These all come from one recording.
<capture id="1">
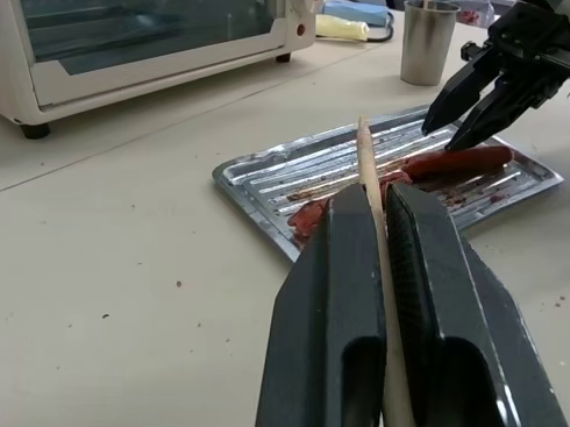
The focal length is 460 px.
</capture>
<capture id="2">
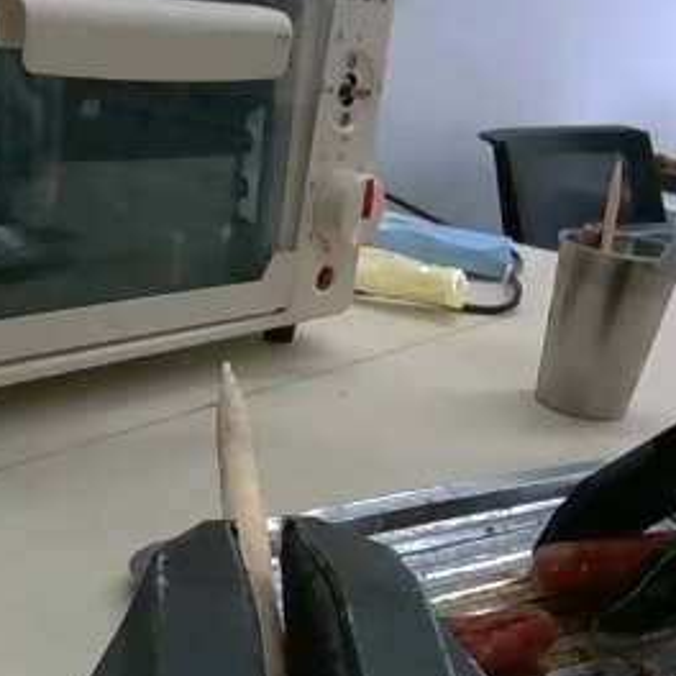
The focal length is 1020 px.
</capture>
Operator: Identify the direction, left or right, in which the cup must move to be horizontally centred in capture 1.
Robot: left
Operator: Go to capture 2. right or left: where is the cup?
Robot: right
